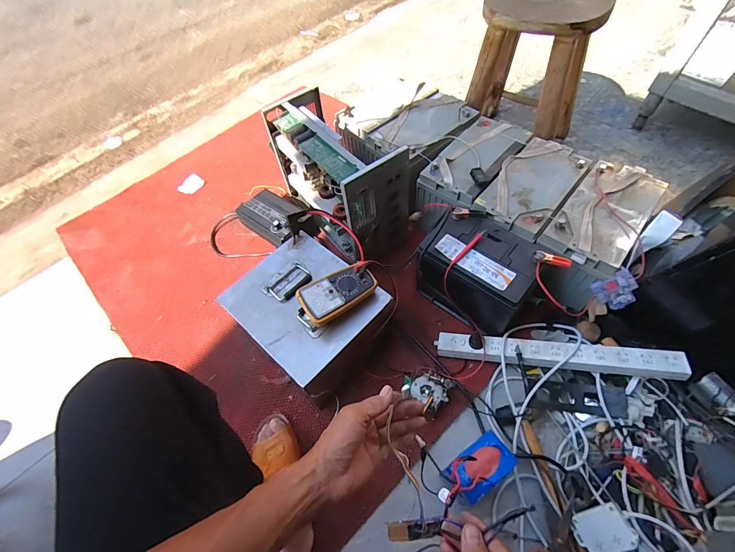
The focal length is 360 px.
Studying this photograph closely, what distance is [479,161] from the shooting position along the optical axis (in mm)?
929

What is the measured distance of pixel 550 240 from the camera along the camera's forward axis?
0.80 m

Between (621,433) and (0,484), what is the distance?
1.34 m

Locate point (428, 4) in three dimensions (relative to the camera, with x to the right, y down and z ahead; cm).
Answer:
(36.9, -163.5, 215.7)

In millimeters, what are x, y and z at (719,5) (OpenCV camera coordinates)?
(985, -757, 1003)

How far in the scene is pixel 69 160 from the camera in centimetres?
150.0

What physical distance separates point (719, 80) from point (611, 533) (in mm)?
1295

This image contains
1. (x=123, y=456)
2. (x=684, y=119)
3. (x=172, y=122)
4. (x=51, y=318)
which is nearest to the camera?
(x=123, y=456)

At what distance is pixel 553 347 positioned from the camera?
78.9 centimetres

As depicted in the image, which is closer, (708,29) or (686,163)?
(708,29)

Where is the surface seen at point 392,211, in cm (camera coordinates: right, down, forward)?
(6.5, -16.8, 93.6)

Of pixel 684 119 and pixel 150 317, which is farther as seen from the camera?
pixel 684 119

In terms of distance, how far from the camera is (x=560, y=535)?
64.1cm

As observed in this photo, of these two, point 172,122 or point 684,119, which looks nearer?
point 684,119

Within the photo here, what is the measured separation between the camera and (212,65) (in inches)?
75.20

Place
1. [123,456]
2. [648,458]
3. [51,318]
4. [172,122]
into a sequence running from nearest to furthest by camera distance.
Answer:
[123,456] → [648,458] → [51,318] → [172,122]

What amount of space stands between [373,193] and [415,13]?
1.82m

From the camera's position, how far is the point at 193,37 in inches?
79.14

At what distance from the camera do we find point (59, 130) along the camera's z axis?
159.4 cm

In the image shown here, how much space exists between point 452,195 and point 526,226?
19.4cm

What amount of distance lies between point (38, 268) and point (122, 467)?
1.11 m

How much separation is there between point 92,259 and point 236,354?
639 mm

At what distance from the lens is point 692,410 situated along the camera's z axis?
699 millimetres
